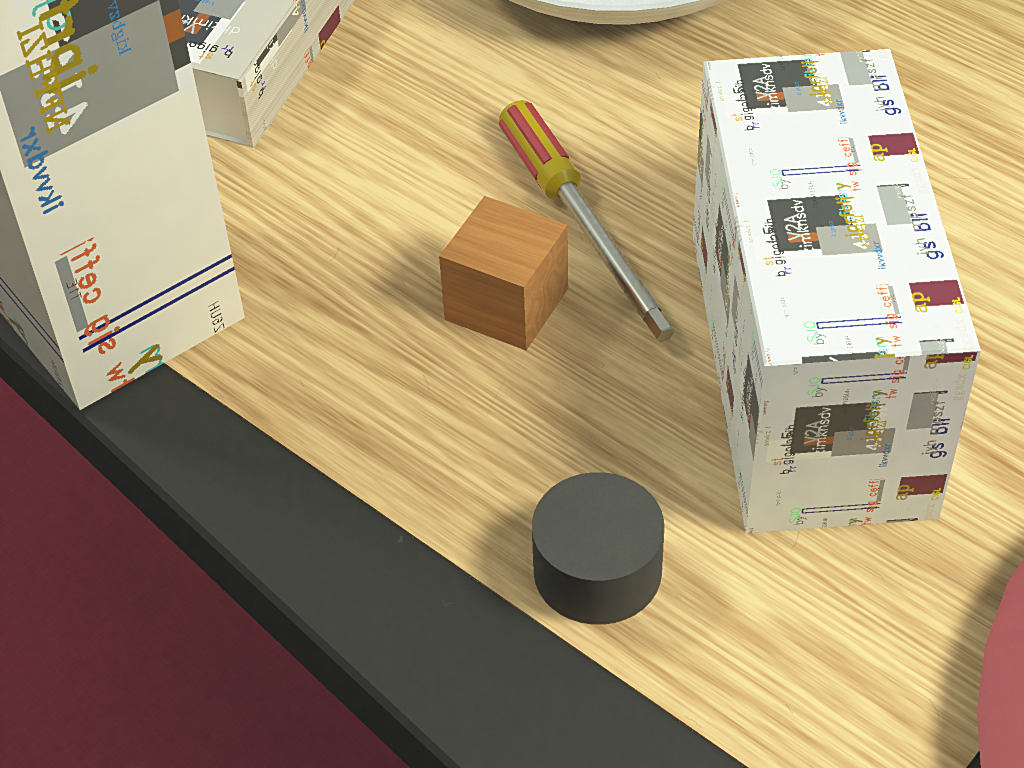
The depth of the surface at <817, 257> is 53.9 cm.
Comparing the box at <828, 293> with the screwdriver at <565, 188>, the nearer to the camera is the box.
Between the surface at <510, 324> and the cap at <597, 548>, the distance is 10.5 cm.
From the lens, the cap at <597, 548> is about 54.6 cm away.
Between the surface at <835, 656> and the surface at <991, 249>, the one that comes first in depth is the surface at <835, 656>.
